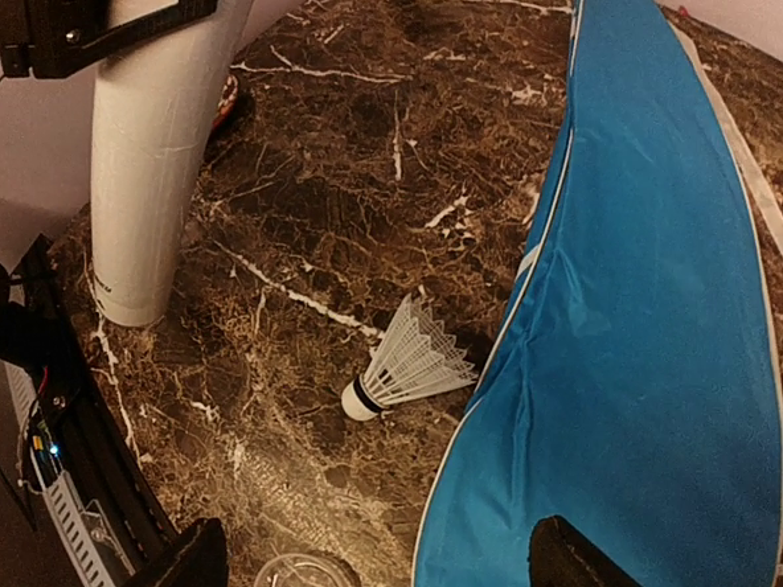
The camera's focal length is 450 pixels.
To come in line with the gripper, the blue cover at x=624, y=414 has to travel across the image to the left.
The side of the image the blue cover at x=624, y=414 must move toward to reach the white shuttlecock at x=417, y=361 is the left.
